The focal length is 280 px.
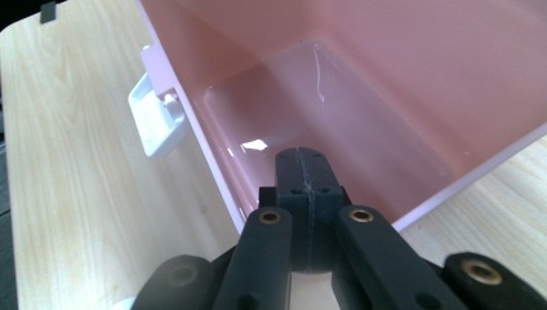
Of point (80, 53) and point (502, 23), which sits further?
point (80, 53)

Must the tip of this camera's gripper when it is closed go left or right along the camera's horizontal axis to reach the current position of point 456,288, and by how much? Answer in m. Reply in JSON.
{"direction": "right", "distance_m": 0.027}

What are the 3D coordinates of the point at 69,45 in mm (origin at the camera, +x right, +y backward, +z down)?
(-261, -356, -139)

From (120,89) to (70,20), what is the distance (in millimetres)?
179

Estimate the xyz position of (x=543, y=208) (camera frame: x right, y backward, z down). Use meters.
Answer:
(0.190, -0.195, 0.038)

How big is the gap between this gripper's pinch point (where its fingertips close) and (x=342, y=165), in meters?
0.124

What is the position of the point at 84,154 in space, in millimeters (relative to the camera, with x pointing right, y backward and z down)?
(-183, -270, 0)

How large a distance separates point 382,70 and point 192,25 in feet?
0.547

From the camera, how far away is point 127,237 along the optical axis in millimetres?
224

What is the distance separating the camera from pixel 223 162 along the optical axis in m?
0.234

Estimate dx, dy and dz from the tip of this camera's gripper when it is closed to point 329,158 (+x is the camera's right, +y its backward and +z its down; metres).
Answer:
(0.038, -0.119, -0.004)

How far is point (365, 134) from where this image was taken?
0.776 feet

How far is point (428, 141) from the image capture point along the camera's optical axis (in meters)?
0.226

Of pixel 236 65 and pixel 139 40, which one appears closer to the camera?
pixel 236 65

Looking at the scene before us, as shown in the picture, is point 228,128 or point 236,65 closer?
point 228,128

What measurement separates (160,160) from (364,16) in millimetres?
220

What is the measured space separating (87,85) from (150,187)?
6.55 inches

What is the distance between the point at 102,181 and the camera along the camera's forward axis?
25.3cm

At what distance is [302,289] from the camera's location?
191 mm

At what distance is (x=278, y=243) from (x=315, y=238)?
0.076 ft

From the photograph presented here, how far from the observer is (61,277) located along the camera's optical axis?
21.6cm

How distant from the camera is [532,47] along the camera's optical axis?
0.479 feet

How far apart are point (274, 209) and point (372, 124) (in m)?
0.190

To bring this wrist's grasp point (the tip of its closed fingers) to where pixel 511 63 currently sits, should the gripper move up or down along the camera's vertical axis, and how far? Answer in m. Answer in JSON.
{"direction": "up", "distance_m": 0.059}

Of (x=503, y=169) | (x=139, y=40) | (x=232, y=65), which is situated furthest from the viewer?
(x=139, y=40)

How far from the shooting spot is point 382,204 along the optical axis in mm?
209

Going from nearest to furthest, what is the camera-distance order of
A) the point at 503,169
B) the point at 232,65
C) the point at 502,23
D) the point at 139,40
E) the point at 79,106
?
the point at 502,23
the point at 503,169
the point at 232,65
the point at 79,106
the point at 139,40
